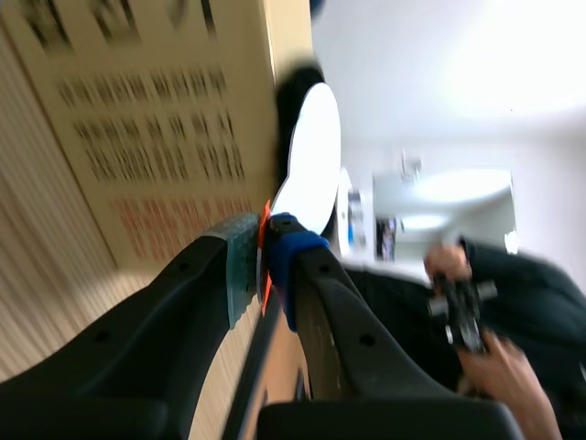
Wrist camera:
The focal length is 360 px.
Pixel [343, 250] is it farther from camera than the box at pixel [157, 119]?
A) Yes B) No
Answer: A
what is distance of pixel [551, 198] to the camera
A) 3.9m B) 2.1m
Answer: B
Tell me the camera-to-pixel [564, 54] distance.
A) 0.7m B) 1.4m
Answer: B
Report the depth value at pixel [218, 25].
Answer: 0.1m
